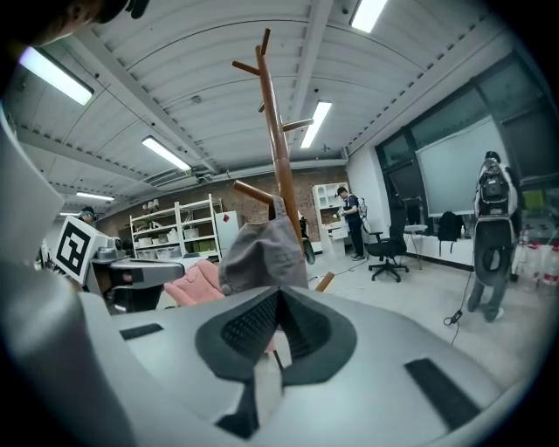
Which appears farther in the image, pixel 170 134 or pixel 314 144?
pixel 314 144

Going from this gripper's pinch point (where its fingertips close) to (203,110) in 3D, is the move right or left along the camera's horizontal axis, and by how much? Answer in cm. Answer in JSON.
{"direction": "left", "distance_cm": 109.0}

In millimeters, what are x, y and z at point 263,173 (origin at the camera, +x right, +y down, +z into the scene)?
(-472, -1192, 3241)

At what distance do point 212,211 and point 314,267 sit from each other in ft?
8.004

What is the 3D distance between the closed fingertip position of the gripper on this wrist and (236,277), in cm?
9.4

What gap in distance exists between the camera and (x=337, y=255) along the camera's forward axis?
2750 mm

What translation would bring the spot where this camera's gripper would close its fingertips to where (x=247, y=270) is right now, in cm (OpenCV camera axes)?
(-4.3, 2.0, 7.4)

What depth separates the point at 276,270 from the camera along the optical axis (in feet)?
0.588

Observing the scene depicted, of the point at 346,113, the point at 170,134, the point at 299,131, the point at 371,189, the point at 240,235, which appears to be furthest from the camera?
the point at 371,189

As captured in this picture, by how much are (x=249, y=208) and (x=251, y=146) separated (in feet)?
4.839

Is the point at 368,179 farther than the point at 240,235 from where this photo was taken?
Yes

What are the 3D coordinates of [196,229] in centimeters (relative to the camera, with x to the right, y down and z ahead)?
(-196.4, 21.8, 273.6)

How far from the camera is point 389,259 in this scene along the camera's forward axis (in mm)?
1685

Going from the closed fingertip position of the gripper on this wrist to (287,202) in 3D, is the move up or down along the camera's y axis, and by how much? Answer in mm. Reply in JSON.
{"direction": "up", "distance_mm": 82}

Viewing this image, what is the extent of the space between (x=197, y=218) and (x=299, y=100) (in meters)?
3.296

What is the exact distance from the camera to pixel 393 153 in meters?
2.133

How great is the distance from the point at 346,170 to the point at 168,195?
5.274 m

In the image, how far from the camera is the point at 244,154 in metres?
2.788

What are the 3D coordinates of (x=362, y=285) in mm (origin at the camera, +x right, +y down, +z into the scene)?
(1072, 885, 1491)

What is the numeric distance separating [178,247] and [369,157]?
463.3cm

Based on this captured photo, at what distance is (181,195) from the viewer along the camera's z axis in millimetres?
3186

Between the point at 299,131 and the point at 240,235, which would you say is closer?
the point at 240,235

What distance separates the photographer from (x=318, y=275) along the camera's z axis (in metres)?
2.093

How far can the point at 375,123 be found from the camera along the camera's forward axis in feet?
6.433

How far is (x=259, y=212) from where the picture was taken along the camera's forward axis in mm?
3280

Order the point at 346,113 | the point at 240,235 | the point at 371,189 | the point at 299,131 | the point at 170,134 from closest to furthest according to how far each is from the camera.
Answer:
the point at 240,235 < the point at 170,134 < the point at 346,113 < the point at 299,131 < the point at 371,189

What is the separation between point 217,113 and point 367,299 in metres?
3.129
